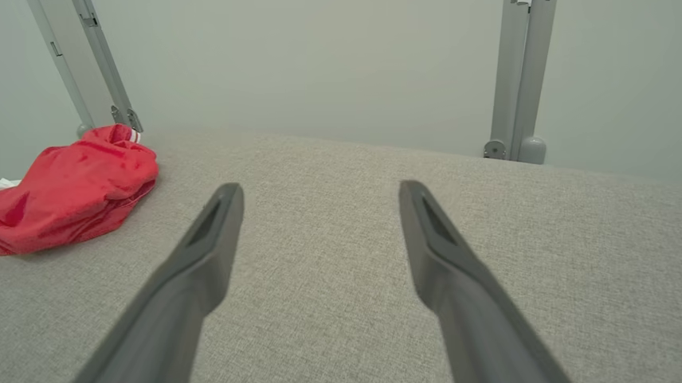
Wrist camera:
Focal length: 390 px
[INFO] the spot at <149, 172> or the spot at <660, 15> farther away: spot at <660, 15>
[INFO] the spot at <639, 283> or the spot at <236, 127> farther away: spot at <236, 127>
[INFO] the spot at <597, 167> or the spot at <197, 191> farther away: spot at <597, 167>
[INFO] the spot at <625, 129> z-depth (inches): 24.9
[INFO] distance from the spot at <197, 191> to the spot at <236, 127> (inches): 22.4
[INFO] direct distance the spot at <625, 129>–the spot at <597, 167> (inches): 3.0
